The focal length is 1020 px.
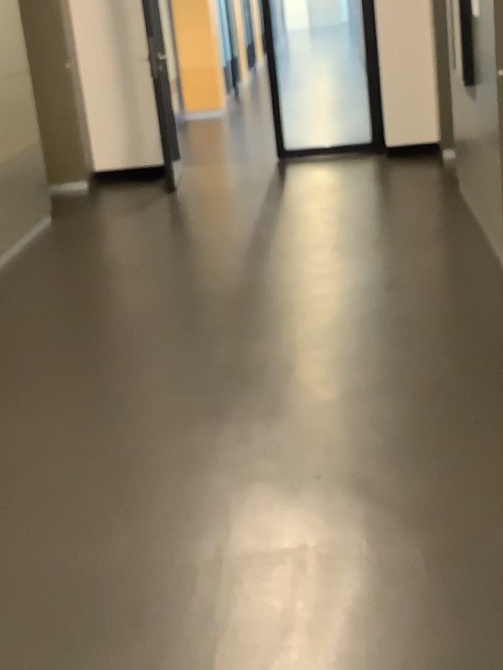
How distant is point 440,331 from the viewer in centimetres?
443

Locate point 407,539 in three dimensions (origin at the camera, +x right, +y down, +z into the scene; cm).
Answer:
(44, 57, 294)

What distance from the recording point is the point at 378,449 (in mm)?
3464

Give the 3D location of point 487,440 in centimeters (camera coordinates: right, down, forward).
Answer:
(79, 35, 343)

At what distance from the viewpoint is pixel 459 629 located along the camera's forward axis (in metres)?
2.54

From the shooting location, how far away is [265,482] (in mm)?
3345

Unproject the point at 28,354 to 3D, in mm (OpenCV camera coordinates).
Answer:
(-997, 85, 4710)

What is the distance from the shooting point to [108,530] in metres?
3.18

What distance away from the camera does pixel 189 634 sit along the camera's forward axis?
266 centimetres

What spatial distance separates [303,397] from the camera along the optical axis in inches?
155

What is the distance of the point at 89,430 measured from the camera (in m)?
3.87

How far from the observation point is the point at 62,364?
4.55 metres
